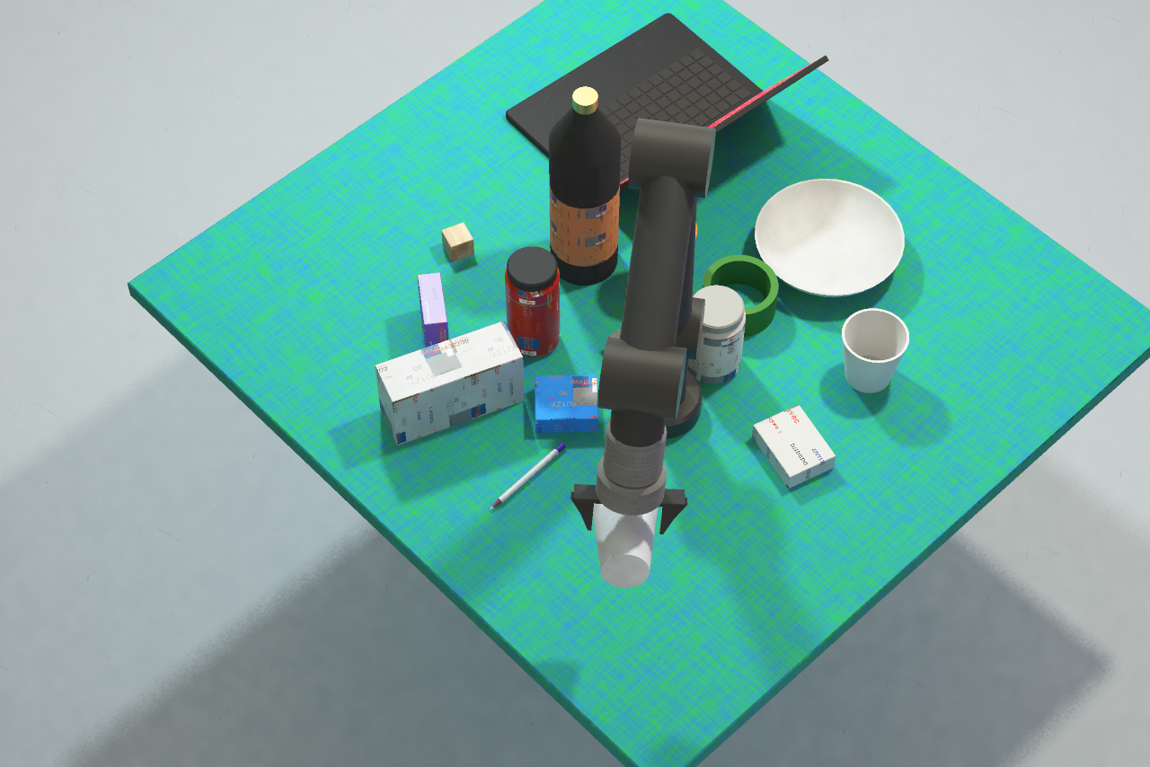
The box at pixel (432, 309) is less than 4ft from camera, true?
Answer: No
What's the range from the camera to the jar at pixel (533, 301), in feet? Leave out the unit.
Answer: 8.7
How much greater is the camera distance to point (62, 198) than to point (623, 321), in feet? Leave out the unit.
Answer: 5.0
Determine whether point (272, 441) is positioned farther from the camera than the bottle at pixel (584, 191).
Answer: Yes
Report the point-to-point distance between point (272, 441) and point (432, 164). Report lengths in feet. Leave out the unit.
Answer: 2.3
